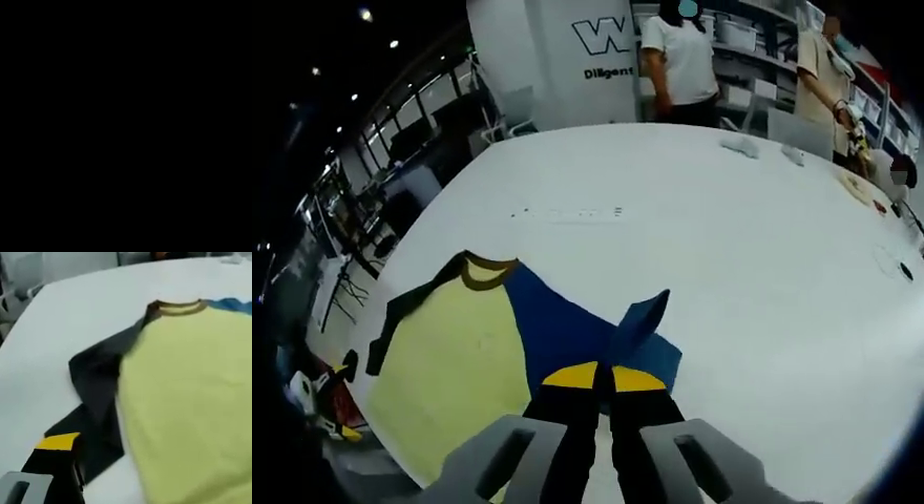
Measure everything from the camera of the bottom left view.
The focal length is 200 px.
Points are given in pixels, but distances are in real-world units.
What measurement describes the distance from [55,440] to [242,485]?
154mm

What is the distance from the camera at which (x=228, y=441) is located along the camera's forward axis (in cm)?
17.3

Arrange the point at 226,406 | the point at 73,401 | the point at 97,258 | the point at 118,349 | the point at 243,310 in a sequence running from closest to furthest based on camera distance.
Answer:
1. the point at 226,406
2. the point at 73,401
3. the point at 118,349
4. the point at 243,310
5. the point at 97,258

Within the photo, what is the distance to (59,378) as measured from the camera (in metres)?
0.317

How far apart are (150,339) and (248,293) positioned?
37.7cm

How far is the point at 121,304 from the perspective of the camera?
0.515 m

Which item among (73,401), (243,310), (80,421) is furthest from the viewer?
(243,310)

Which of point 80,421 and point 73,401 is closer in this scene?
point 80,421

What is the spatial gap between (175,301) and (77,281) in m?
0.610

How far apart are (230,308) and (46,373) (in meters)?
0.422

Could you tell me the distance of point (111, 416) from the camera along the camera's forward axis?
23.5 centimetres

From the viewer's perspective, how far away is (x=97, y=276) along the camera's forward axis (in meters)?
0.868

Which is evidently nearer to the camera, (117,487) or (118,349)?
(117,487)

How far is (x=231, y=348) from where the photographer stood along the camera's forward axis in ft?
0.933

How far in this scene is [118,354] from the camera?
1.009 ft

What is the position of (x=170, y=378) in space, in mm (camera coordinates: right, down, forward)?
(60, 1, 265)

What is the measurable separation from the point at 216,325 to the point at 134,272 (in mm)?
610

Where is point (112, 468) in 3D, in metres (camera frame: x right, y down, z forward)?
(-0.020, 0.092, 0.189)

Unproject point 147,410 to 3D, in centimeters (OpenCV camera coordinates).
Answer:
(2.3, 3.8, 23.3)

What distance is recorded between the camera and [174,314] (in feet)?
1.351

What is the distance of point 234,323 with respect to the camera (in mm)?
340

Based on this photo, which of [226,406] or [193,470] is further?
[226,406]

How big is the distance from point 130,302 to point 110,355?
27.0cm
